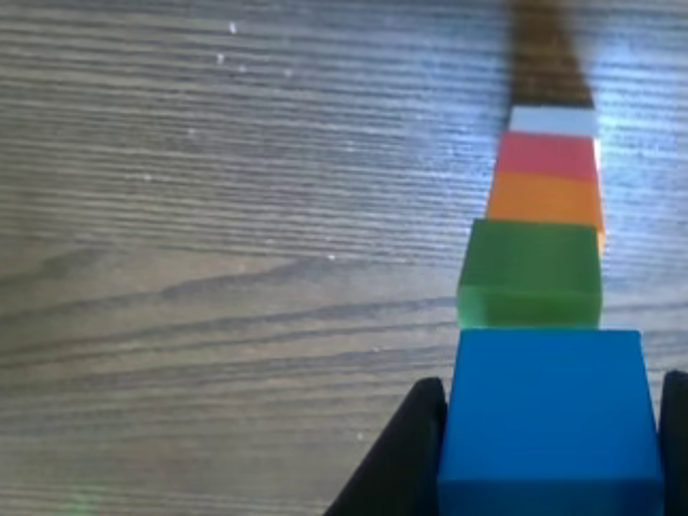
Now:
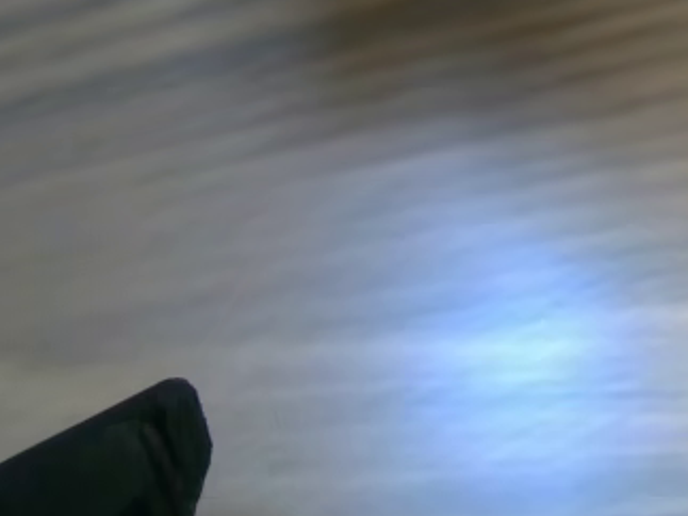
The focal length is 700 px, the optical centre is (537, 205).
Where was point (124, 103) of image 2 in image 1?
out of view
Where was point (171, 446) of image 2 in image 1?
on the gripper
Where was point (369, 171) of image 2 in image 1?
out of view
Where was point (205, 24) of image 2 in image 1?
out of view
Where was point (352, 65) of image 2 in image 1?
out of view
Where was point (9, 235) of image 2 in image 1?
out of view
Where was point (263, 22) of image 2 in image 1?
out of view
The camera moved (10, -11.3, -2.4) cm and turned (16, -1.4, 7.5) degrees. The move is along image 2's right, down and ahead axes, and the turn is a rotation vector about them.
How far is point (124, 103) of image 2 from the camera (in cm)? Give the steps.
In image 1: out of view, so can't triangulate
Depth ~ 21.3 cm
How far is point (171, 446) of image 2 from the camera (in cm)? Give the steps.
In image 1: it moves with the camera, so can't triangulate
Depth ~ 8.8 cm
